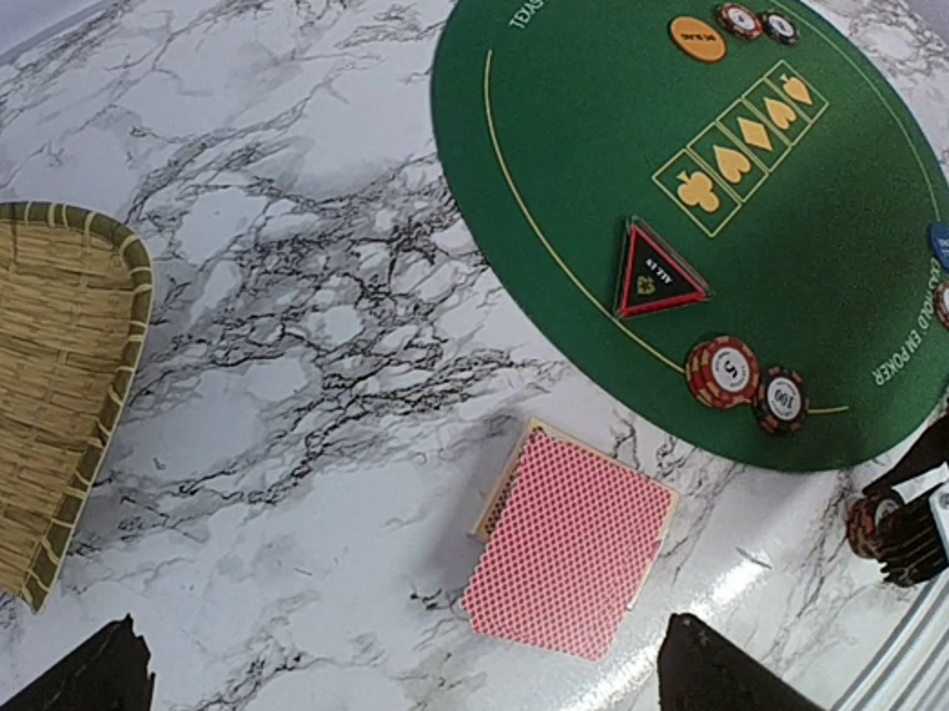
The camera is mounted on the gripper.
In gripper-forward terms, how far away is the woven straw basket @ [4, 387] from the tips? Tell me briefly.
Something like 198 millimetres.

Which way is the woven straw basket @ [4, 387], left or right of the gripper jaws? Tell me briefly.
From what I can see, left.

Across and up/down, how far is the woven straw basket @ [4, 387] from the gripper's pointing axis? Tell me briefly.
Go 224 millimetres to the left and 59 millimetres down.

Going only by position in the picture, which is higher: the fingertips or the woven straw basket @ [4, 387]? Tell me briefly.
The woven straw basket @ [4, 387] is higher in the picture.

